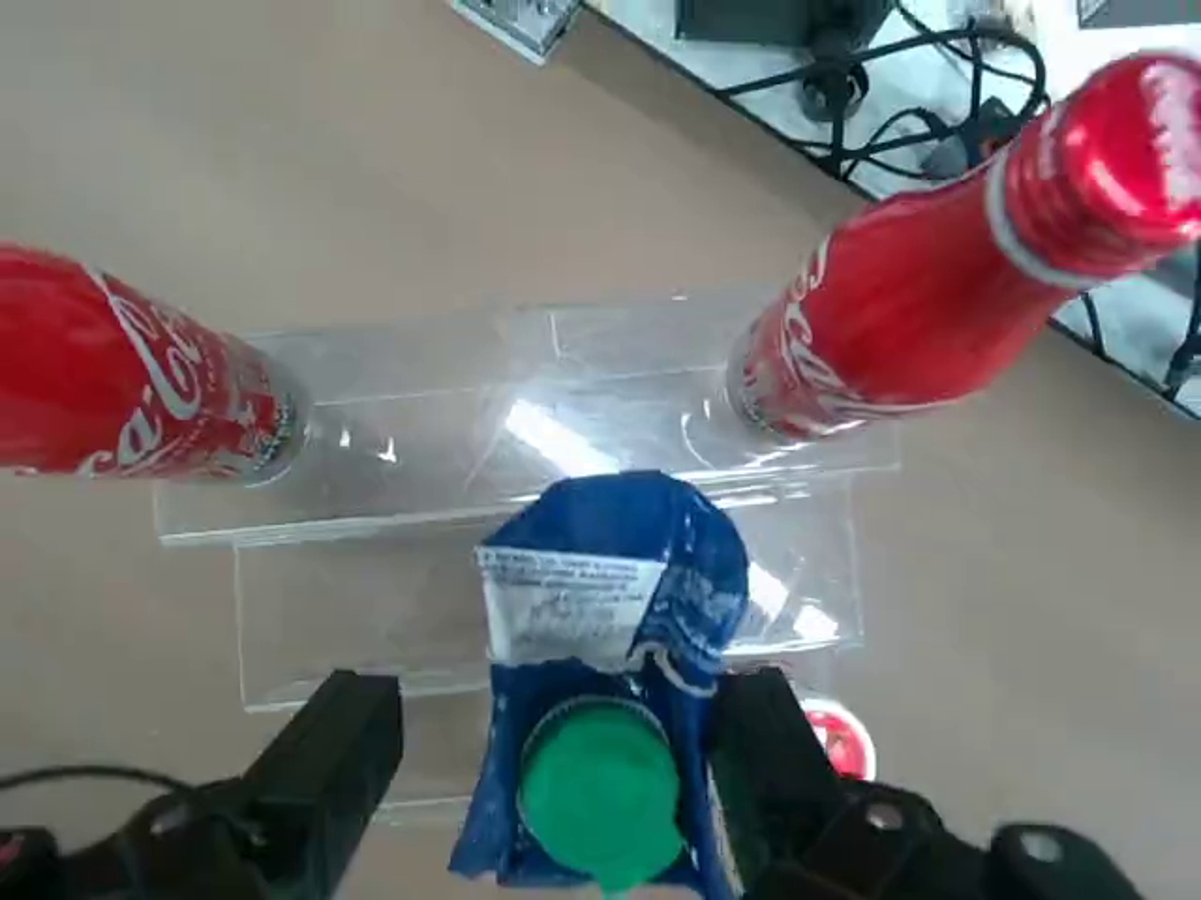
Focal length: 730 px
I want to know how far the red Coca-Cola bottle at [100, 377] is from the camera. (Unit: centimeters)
15.5
